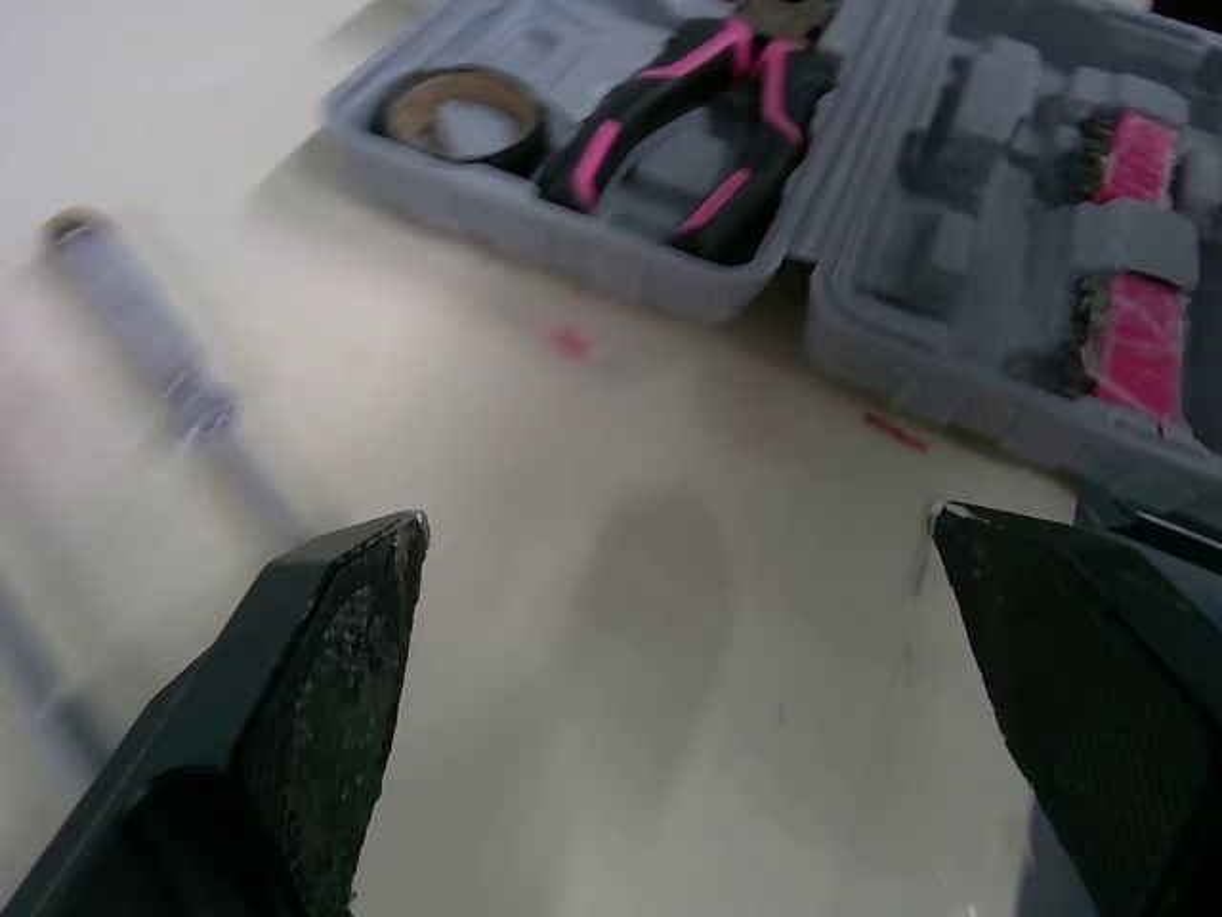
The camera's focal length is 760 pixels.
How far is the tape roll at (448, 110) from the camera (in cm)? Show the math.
Real size ≈ 4.2 cm
Edges: (385, 98), (544, 130)
Size in pixels = √((544 − 385)² + (130 − 98)²) = 162 px
Distance from the camera = focal length × real size / size in pixels = 760 × 4.2 / 162 = 19.7 cm
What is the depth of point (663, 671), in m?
0.134
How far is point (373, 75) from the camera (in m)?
0.198
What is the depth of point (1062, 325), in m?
0.179
